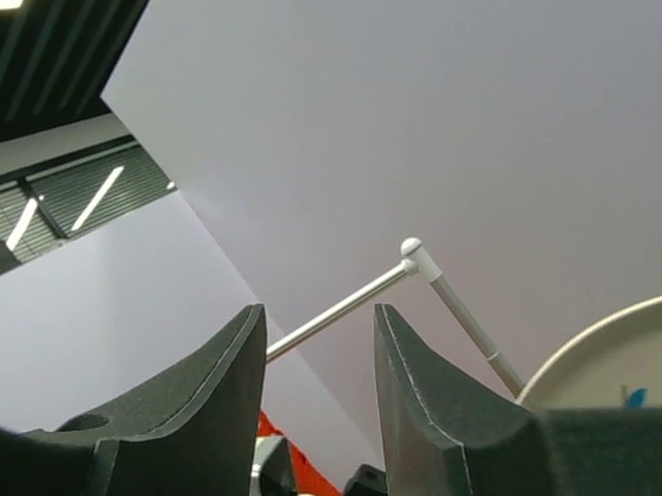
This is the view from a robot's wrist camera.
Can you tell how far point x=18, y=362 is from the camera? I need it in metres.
I'd say 0.941 metres.
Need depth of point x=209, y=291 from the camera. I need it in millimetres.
1238 millimetres from the camera.
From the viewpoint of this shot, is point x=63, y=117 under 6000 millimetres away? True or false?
True.
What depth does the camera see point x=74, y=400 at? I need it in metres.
0.968 metres from the camera.
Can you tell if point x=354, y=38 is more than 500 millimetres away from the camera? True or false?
True.
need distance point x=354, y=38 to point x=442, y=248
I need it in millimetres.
roughly 381 millimetres
